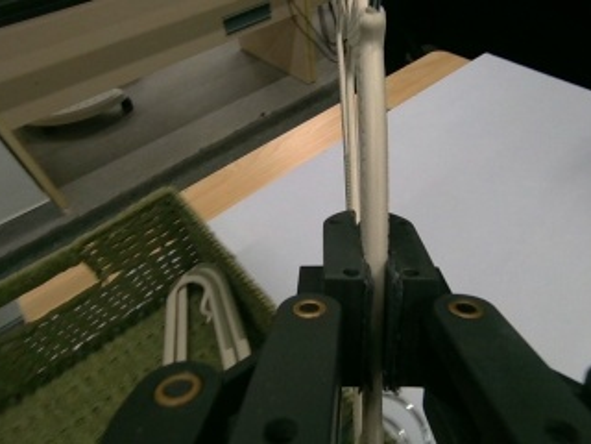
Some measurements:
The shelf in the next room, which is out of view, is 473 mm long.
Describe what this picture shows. A black gripper holds a pale, upright, rod-like object above a table with a large white sheet on it, next to a green woven basket with a pale looped item inside.
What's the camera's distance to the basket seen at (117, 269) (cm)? Approx. 36.3 centimeters
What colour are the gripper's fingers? The gripper's fingers are black.
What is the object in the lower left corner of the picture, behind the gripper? A green woven basket.
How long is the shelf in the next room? The shelf in the next room is 473 mm long.
